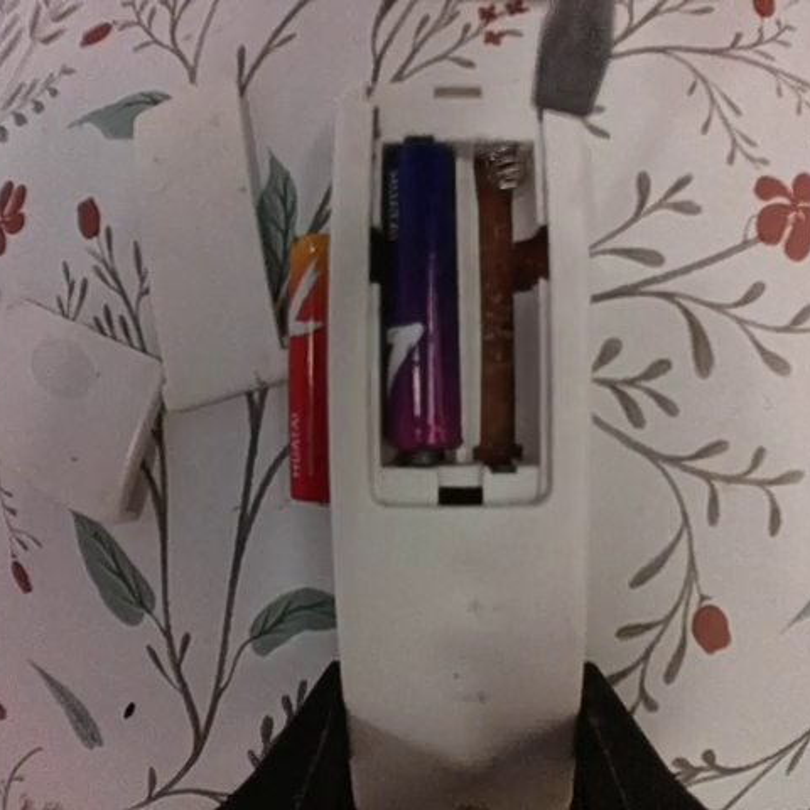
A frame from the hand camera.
Operator: From the camera's perspective, does the red battery at (309,468) sit right or left of the hand?
Robot: left
Operator: What 3D move in camera directions (left/right, up/down, forward/back) takes the purple battery at (422,378) to the position of the red battery at (309,468)? (Unit: metres)
Robot: left 0.019 meters; down 0.014 meters; forward 0.013 meters
